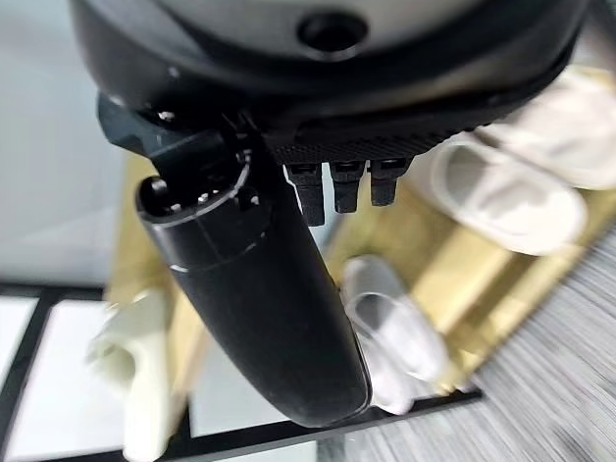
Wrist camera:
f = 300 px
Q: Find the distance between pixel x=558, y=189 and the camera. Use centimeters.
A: 31 cm.
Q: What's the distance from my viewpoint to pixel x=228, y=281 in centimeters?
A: 6 cm.
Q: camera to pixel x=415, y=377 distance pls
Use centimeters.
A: 43 cm.
